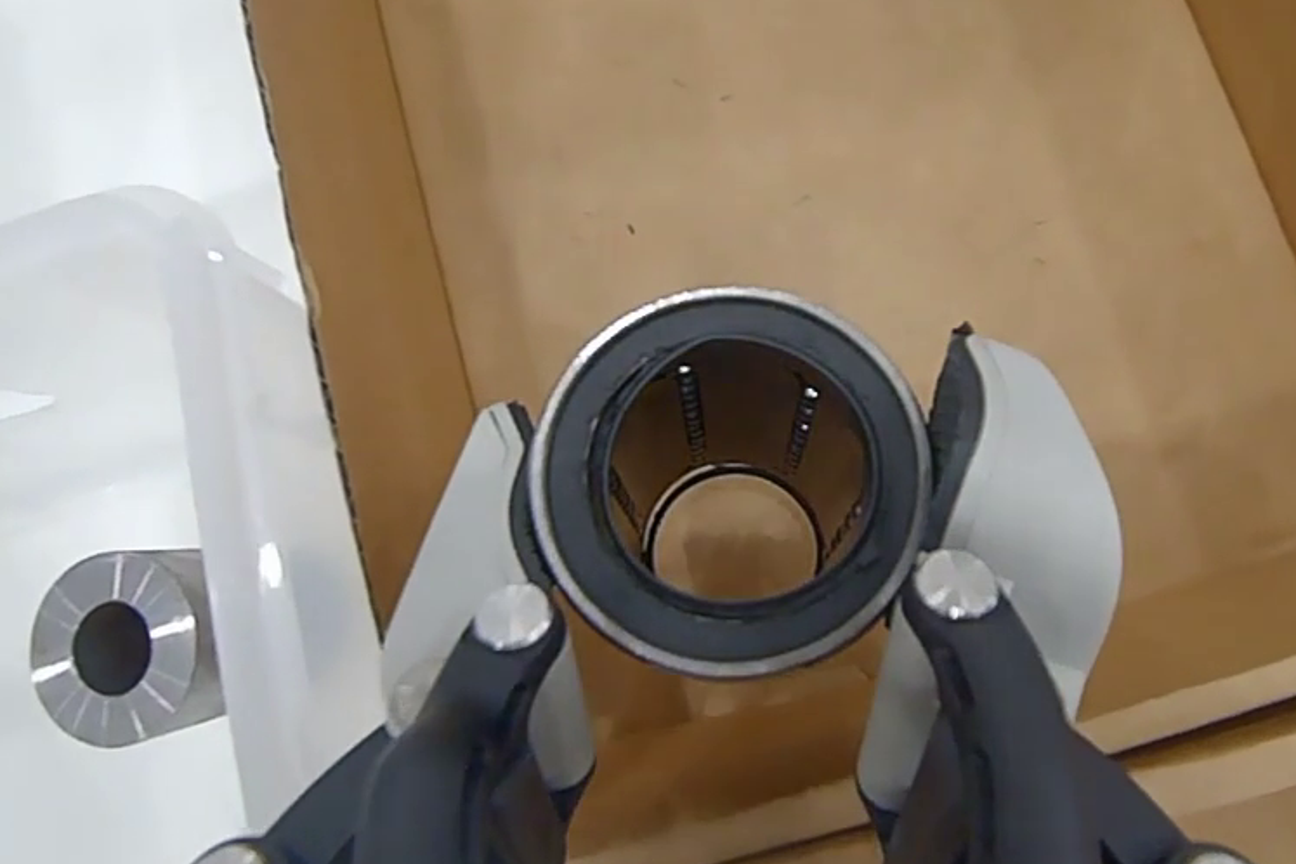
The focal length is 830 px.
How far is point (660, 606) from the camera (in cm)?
10.4
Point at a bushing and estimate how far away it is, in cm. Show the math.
Pixel: (118, 648)
Edges: (107, 552), (135, 742)
Apparent size = √((135 - 107)² + (742 - 552)²) = 192 px
True size ≈ 3.7 cm
Distance from the camera = focal length · true size / apparent size = 830 · 3.7 / 192 = 16.0 cm
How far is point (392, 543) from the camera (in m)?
0.146
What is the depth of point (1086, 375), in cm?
19.1
